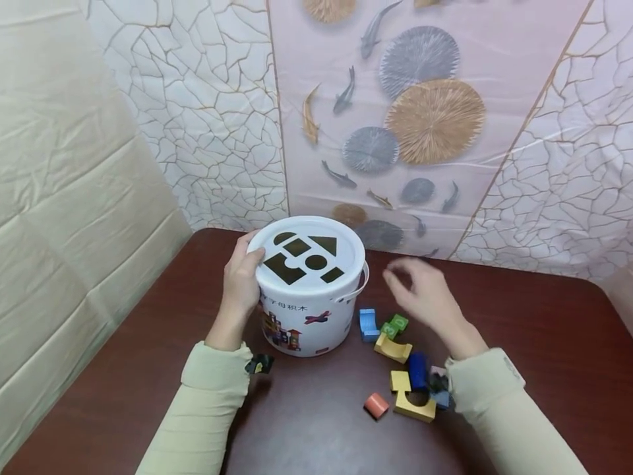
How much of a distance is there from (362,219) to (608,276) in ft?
1.876

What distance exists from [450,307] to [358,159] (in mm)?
324

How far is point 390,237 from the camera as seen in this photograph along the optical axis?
2.402 ft

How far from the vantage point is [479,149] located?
0.516 meters

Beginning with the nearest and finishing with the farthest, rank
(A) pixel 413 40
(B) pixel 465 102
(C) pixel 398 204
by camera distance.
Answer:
(A) pixel 413 40
(B) pixel 465 102
(C) pixel 398 204

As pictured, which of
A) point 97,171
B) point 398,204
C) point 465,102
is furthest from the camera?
point 398,204

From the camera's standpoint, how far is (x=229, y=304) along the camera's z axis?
1.443 ft

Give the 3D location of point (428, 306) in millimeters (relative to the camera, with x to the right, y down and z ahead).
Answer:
(155, 105, 431)

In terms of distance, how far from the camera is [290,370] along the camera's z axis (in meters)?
0.569

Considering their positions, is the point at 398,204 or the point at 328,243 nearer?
the point at 328,243

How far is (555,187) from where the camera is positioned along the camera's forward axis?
21.47 inches

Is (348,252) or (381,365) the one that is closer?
(348,252)

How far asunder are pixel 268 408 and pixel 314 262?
274 millimetres

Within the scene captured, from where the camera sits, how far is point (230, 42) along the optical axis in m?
0.478

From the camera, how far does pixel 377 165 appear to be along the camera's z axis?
0.578 meters

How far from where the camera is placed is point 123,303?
670 mm

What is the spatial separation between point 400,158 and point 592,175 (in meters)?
0.323

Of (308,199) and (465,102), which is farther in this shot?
(308,199)

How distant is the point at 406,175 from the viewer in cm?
58.4

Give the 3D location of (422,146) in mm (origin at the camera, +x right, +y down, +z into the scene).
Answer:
(179, -171, 527)

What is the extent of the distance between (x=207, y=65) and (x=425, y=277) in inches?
19.49

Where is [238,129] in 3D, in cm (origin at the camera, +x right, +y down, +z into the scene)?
(-14.2, -21.9, 59.5)

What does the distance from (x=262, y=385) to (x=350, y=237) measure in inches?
12.45
